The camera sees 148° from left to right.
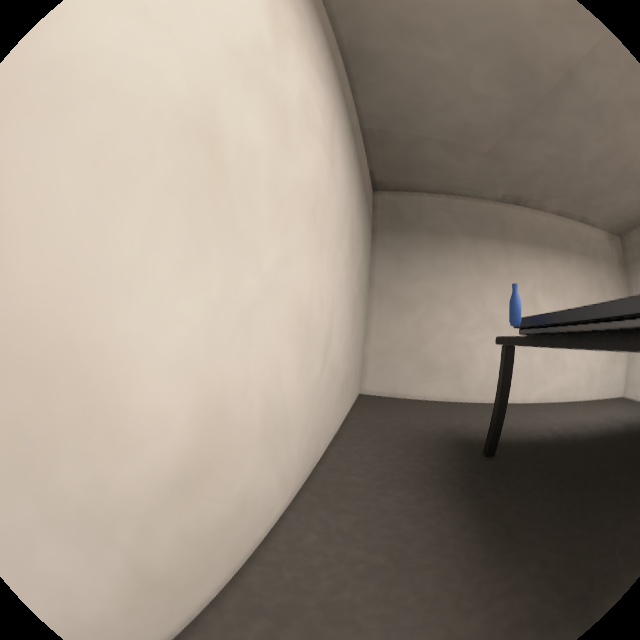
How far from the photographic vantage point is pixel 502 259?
2.369 metres

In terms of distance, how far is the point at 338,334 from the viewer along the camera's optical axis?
135.2cm

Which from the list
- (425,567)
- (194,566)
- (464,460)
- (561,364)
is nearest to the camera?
(194,566)

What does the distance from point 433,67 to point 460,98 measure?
1.205 ft

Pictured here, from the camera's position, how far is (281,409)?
0.674m

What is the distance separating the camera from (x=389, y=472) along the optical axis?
1049 mm

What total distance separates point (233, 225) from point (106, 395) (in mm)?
341

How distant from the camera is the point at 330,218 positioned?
102.3 cm

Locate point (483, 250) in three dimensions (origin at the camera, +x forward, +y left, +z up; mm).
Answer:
(2447, -1970, 838)

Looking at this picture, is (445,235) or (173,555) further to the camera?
(445,235)

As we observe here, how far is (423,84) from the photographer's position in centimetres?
112.2

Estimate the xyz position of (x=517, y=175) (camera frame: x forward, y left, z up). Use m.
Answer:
(1.772, -2.180, 1.595)

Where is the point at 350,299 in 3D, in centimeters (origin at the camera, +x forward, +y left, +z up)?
(164.7, -20.5, 13.8)

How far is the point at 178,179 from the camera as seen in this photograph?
26.4cm

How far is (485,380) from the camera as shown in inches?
92.71

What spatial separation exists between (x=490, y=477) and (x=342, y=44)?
272.8 cm

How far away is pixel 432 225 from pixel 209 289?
2962 millimetres

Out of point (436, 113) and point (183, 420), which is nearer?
point (183, 420)

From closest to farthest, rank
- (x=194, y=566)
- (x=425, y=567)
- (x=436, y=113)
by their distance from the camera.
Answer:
1. (x=194, y=566)
2. (x=425, y=567)
3. (x=436, y=113)

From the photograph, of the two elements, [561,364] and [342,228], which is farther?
[561,364]

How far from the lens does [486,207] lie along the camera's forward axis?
8.012ft

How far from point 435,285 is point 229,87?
2749 millimetres

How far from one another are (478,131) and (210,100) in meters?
2.369
